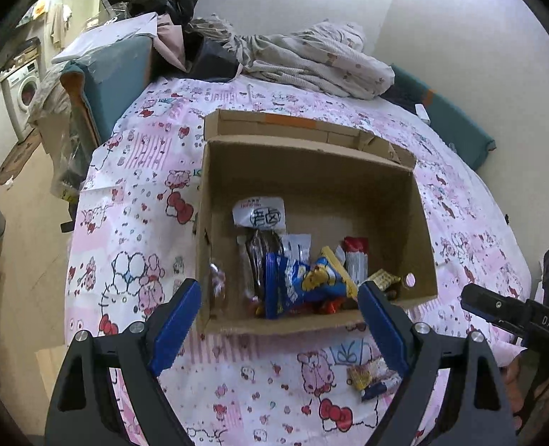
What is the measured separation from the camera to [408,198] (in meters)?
0.277

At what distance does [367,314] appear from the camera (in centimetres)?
9.7

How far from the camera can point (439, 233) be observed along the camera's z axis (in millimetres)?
392

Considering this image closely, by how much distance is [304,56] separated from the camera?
76.5 centimetres

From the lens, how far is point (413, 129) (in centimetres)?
79.4

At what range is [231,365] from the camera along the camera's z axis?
211 millimetres

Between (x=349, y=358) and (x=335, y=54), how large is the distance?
1039 mm

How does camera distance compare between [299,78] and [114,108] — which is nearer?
[114,108]

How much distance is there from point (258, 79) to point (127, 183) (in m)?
0.742

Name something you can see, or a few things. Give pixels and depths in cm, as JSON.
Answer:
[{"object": "box", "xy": [413, 232], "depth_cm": 26.8}]

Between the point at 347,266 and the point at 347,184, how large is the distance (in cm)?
11.8

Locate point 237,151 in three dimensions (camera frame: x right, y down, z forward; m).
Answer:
(-0.040, -0.077, 0.225)

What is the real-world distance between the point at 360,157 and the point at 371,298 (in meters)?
0.200

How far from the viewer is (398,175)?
0.278 m

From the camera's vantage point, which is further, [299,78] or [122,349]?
[299,78]

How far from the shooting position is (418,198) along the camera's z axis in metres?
0.258

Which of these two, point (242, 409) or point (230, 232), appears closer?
point (242, 409)

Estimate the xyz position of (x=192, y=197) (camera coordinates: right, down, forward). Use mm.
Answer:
(-132, -41, 336)
